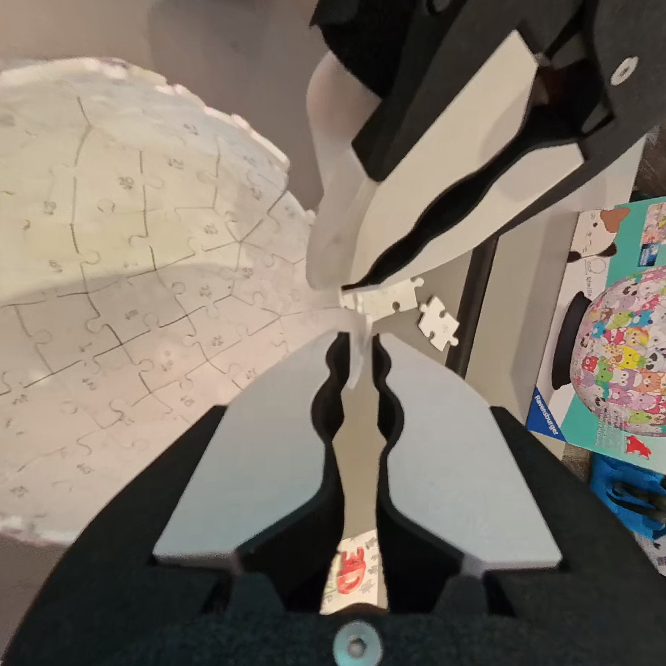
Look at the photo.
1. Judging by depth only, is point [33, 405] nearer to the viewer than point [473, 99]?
Nope.
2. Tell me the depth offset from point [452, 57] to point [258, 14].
by 125 mm
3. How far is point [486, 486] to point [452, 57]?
Best guess: 84 mm.
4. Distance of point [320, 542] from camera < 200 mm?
Yep.
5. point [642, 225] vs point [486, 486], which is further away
The more distant is point [642, 225].
